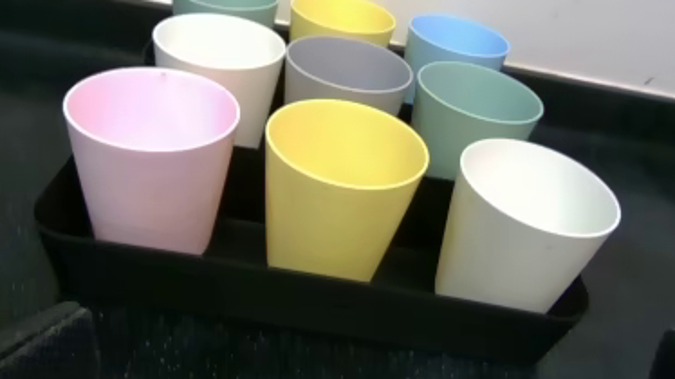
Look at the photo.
Estimate the true distance between the spot at pixel (x=585, y=248) and the black tray at (x=318, y=295). Use mm. Digits only.
120

Work out how far the spot at pixel (x=585, y=248) is from the camera's viewpoint. Use mm. Digits only.
249

Along the viewing direction, how far away is the black tray at (x=318, y=295)? Use mm. Digits only.
274

how far away is the spot at pixel (x=425, y=109) from the spot at pixel (x=201, y=235)
Use mm. Digits only.
148

In the actual world, the spot at pixel (x=318, y=206) is how far from the spot at pixel (x=480, y=6)? Use mm. Digits only.
310

Is it more than 200 millimeters from the camera to the spot at pixel (x=480, y=6)?
yes

